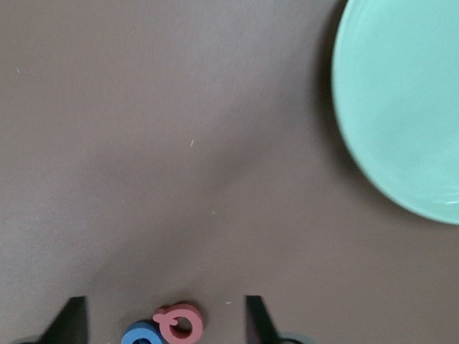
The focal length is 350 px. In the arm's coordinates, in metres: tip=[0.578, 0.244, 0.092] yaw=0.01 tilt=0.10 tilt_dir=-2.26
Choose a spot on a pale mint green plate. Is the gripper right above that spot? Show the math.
Pale mint green plate: pixel (404, 56)
Spot straight below the gripper: (180, 238)
Gap right in the image ≈ 0.146 m
Gap up in the image ≈ 0.126 m
Image right, in the arm's axes = (cos(yaw), sin(yaw)) = (cos(0.01), sin(0.01)) = (1.000, 0.010)
Image up, in the arm's axes = (-sin(yaw), cos(yaw)) = (-0.010, 1.000)
Move = gap right * image right + gap up * image up = 0.146 * (1.000, 0.010) + 0.126 * (-0.010, 1.000) = (0.145, 0.127) m
Goal = tip + move = (0.578, 0.244) + (0.145, 0.127) = (0.723, 0.371) m
Length of the move = sqrt(0.145^2 + 0.127^2) = 0.193 m
Lined up (within 0.02 m)? 0.193 >= 0.02, so no
